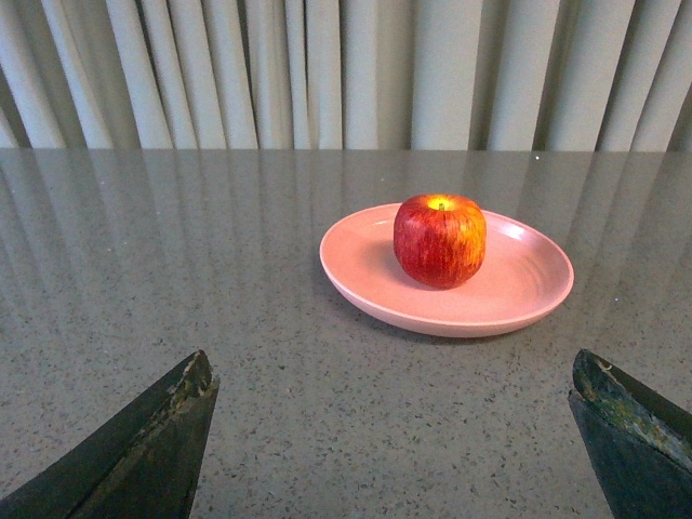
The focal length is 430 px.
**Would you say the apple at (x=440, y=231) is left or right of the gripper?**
Going by the photo, right.

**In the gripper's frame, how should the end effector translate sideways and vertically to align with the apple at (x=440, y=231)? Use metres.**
It's 0.056m to the right and 0.058m down.

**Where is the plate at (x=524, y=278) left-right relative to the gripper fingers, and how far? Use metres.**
About 0.133m to the right.

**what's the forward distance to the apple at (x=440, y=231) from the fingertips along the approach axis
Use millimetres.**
Something like 190mm.

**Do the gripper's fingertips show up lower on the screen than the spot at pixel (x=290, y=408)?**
No.

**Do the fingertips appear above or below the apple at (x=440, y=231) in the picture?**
The fingertips appear below the apple at (x=440, y=231) in the picture.

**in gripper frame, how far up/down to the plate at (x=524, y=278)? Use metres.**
It's 0.109m down in the gripper's frame.

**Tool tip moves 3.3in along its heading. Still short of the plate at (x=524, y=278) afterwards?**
yes

